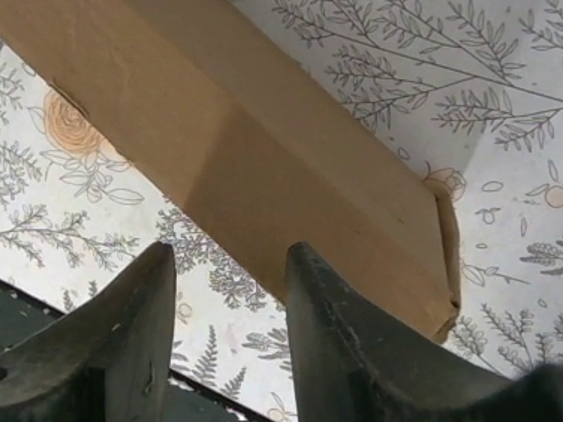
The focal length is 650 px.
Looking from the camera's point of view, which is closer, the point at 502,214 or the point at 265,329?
the point at 502,214

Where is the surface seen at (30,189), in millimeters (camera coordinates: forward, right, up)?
(349, -140, 12)

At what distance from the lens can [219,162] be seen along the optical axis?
0.546ft

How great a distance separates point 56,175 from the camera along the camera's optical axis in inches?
13.48

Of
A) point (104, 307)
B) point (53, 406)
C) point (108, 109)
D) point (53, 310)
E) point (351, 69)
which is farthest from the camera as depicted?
point (53, 310)

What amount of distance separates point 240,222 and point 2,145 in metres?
0.23

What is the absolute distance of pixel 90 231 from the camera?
0.35 metres

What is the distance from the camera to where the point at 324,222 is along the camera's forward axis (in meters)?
0.17

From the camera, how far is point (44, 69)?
16.3 centimetres

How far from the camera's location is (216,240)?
165 mm

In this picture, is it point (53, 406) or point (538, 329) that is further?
point (538, 329)

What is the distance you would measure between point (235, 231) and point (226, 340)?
19.0cm

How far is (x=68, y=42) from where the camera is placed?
0.16m

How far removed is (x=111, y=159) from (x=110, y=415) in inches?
10.77

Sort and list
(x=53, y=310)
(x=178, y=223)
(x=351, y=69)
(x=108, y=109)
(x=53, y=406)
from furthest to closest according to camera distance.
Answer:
(x=53, y=310) → (x=178, y=223) → (x=351, y=69) → (x=108, y=109) → (x=53, y=406)

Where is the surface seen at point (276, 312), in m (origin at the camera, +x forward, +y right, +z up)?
(0.332, -0.004, -0.051)

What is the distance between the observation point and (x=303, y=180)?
0.552 ft

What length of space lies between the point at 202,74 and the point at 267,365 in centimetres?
21.1

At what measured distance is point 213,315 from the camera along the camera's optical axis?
0.34 m

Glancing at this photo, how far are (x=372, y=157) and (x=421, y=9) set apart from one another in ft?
0.24

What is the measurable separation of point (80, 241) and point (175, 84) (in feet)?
0.69

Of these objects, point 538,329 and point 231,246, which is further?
point 538,329

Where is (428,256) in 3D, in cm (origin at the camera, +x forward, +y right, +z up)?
(18.5, 4.1, -1.3)
